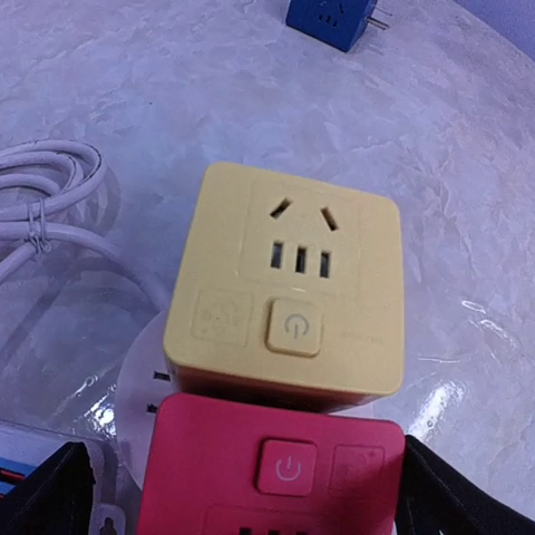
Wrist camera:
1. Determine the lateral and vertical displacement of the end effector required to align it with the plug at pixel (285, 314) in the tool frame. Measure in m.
The alignment correction needed for the plug at pixel (285, 314) in gripper coordinates is 0.011 m to the right and 0.037 m up.
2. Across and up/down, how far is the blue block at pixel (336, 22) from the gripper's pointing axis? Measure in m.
Shift 0.081 m to the right and 0.146 m up.
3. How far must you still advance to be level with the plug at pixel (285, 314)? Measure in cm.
Approximately 1.6 cm.
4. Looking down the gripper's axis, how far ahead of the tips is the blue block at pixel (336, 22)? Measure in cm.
25.7 cm more.
